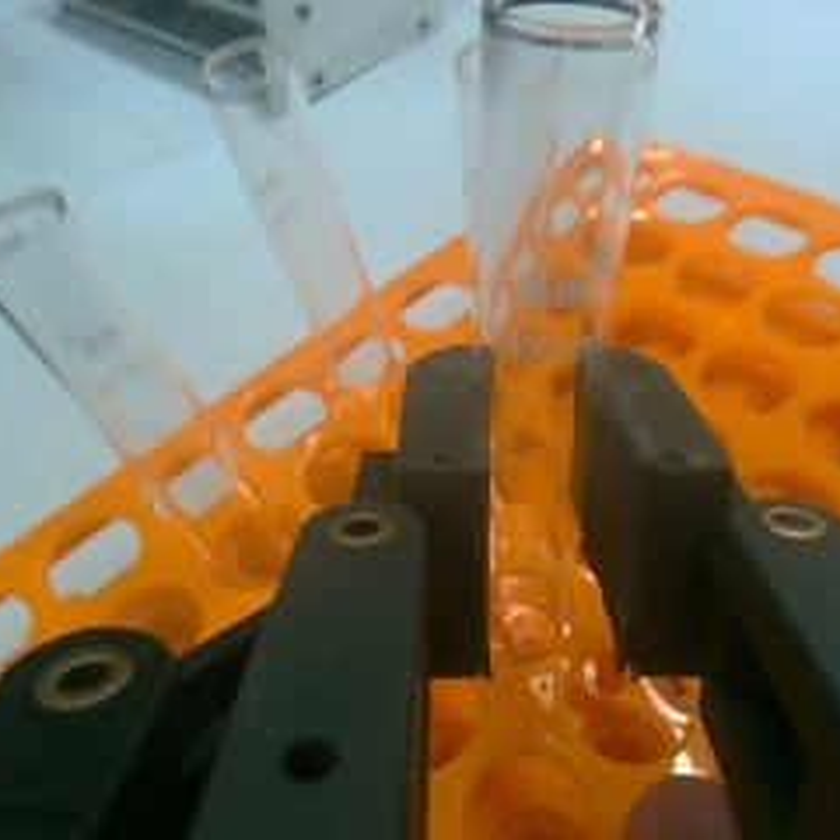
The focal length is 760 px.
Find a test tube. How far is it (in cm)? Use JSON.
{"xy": [246, 78], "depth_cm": 11.6}
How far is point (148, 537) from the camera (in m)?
0.143
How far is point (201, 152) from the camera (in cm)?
33.6
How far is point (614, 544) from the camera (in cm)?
8.4
